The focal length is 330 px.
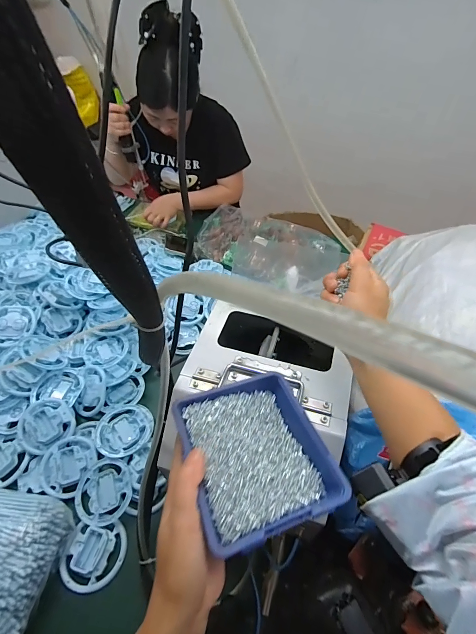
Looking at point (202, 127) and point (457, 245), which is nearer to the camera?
point (457, 245)

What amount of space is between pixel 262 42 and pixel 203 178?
108.7 cm

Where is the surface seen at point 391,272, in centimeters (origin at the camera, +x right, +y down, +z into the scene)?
(32.5, -9.4, 70.6)

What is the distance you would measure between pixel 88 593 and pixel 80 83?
2.480m

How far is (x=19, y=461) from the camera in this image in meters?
0.651

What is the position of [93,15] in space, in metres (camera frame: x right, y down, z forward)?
(-0.352, -0.731, 0.809)

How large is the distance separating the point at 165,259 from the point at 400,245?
61.0 centimetres

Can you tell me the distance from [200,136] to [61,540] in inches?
44.38

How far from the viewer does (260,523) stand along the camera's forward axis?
10.10 inches

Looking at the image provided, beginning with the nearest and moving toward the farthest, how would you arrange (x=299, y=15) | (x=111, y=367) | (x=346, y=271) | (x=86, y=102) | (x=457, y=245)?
1. (x=346, y=271)
2. (x=457, y=245)
3. (x=111, y=367)
4. (x=299, y=15)
5. (x=86, y=102)

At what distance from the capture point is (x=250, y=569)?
50.9 centimetres

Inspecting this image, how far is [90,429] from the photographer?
685mm

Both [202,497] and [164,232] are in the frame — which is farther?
[164,232]

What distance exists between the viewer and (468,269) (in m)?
0.540

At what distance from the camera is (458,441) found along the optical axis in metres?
0.275

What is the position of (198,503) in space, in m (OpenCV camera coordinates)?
(-0.031, 0.145, 0.260)

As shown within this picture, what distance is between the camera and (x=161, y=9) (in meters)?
0.787

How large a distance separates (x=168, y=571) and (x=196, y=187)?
1137mm

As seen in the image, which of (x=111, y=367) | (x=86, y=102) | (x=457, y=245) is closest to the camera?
(x=457, y=245)

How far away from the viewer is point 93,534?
559 millimetres

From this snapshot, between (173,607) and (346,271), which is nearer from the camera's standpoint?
(173,607)

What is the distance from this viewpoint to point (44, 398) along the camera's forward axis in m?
0.699

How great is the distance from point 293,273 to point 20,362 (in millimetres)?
607
